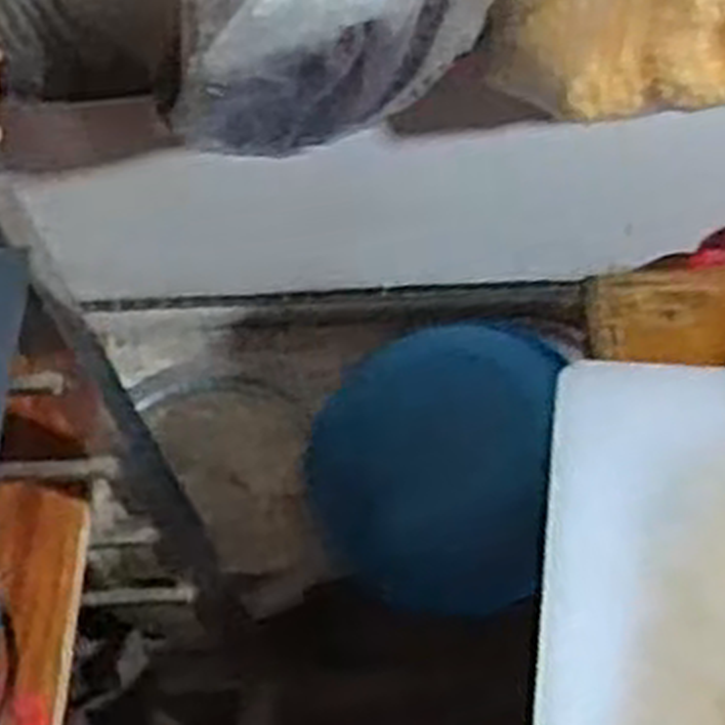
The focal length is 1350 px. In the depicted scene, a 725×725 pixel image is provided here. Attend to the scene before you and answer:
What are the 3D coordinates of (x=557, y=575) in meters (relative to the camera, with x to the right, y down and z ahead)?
(0.114, 0.123, 0.792)

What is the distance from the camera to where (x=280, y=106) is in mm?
851

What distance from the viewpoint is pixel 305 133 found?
89.5 centimetres

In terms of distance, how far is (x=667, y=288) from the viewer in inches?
36.44

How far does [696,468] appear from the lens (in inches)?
31.78

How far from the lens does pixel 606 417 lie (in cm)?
82.4

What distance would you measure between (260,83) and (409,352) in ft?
1.882

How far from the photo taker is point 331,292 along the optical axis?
1.368m

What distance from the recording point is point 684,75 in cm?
93.5

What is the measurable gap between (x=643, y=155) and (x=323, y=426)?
41.8cm

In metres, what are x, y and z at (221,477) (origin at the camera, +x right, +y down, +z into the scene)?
(-0.138, 0.112, 1.383)

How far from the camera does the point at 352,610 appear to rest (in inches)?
53.25

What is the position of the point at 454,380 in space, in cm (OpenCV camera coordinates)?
(9.2, 1.7, 134.4)

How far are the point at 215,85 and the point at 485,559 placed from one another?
2.142 ft

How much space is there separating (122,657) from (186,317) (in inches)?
15.09

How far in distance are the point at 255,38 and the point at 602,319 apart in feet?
1.009

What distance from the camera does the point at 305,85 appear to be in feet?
2.762

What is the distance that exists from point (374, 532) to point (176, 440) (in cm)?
22.0
